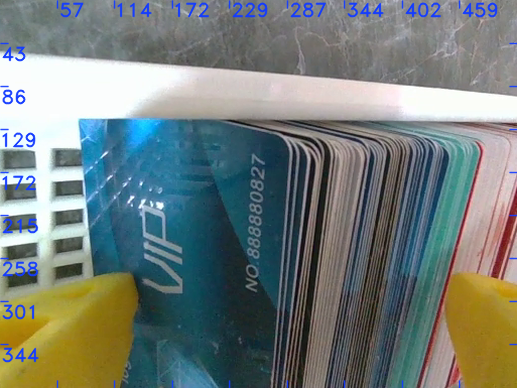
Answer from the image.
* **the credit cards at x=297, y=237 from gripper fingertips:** 3 centimeters.
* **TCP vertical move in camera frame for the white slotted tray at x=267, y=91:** Up.
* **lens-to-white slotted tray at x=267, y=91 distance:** 7 centimeters.
